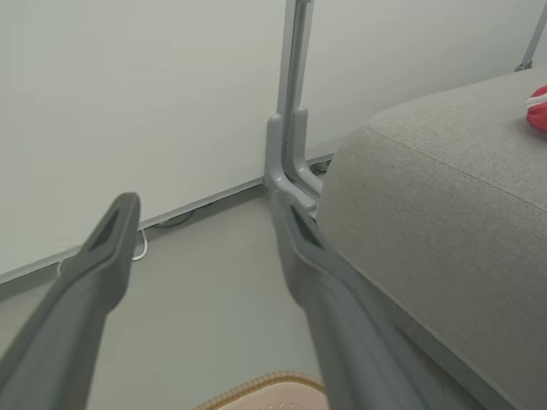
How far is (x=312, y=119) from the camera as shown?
88.2cm

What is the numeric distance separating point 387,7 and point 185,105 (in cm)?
55.1

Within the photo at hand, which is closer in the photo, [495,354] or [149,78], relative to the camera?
[495,354]

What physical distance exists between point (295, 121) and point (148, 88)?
0.384 meters

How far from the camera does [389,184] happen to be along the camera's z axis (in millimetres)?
506

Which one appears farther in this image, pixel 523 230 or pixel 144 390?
pixel 144 390

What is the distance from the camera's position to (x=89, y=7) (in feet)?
1.460

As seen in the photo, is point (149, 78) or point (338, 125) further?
point (338, 125)

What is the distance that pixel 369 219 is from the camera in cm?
54.7

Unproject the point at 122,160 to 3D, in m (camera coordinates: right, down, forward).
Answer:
(-0.277, -0.081, 0.606)

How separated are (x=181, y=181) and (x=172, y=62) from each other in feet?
0.820

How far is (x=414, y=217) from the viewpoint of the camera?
0.485m

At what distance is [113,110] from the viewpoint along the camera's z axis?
54.7 centimetres

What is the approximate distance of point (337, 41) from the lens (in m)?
0.790

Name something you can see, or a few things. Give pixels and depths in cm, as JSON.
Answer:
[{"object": "seat", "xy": [473, 216], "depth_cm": 43.0}]

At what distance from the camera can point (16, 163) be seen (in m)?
0.489

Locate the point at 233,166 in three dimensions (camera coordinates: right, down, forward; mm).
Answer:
(-91, -90, 795)

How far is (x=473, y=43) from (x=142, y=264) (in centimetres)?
118.6
